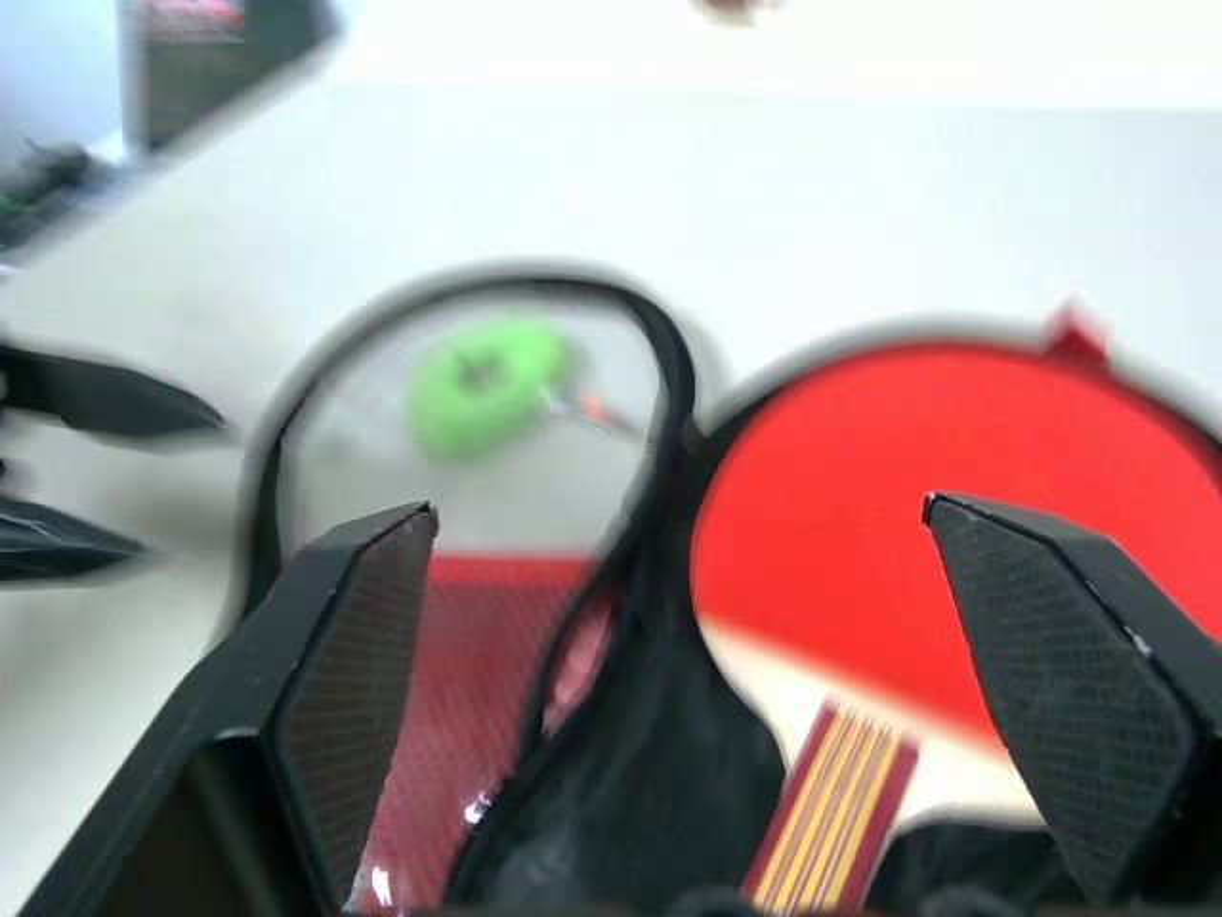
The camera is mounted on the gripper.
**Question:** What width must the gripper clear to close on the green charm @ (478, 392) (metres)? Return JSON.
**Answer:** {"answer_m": 0.077}

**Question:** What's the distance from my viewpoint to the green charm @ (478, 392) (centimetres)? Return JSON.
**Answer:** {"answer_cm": 33.0}

